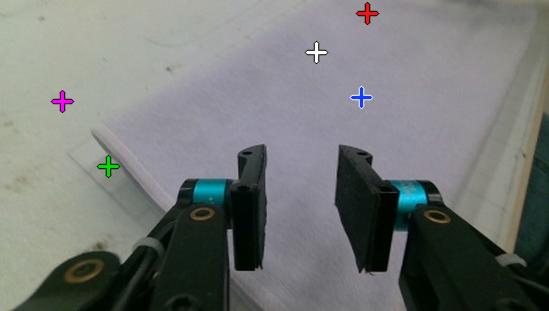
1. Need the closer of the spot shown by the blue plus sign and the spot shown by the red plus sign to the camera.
spot shown by the blue plus sign
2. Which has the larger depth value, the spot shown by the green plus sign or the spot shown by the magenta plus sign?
spot shown by the magenta plus sign
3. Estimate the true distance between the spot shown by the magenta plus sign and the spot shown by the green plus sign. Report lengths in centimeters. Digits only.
7.7
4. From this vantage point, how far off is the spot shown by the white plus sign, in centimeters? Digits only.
25.7
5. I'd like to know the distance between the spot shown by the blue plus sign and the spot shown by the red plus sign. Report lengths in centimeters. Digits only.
14.7
